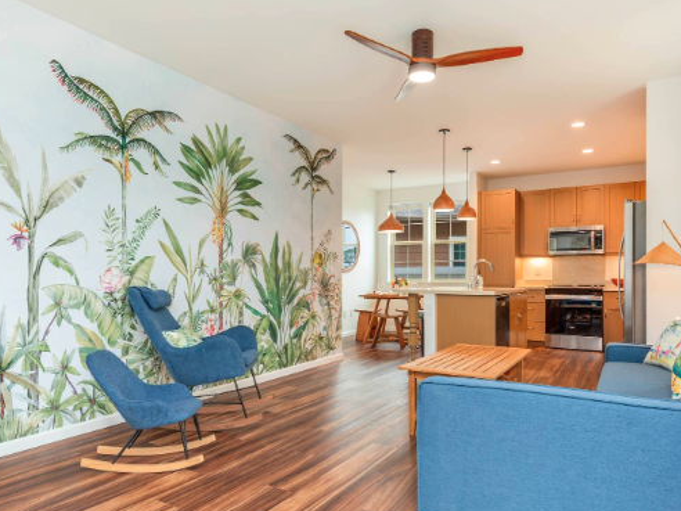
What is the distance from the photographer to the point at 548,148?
20.9ft

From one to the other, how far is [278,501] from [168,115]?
317cm

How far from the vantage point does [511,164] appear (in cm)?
732

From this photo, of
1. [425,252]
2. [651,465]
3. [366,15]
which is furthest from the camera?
[425,252]

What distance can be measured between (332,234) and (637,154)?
440cm

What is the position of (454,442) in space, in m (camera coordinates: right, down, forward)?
(0.48, 0.78, 1.98)

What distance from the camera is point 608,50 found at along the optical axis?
3.59 meters

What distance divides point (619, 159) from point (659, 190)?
3.15 metres

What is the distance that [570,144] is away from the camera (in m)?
6.15

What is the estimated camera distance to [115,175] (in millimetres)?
3738

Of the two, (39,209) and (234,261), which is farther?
(234,261)

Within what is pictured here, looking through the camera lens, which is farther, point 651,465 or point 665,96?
point 665,96

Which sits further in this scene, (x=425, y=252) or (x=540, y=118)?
(x=425, y=252)

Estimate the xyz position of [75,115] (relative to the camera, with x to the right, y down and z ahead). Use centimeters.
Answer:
(-184, -97, 349)

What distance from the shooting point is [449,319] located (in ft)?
18.0

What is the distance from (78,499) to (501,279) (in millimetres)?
6598

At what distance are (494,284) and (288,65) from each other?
17.0 ft

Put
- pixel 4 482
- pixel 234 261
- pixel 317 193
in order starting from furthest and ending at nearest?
pixel 317 193 > pixel 234 261 > pixel 4 482

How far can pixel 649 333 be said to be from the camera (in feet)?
13.6

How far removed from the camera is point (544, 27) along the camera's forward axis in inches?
129

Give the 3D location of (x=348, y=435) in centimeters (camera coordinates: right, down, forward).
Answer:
(6, 123, 330)

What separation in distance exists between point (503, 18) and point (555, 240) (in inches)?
199
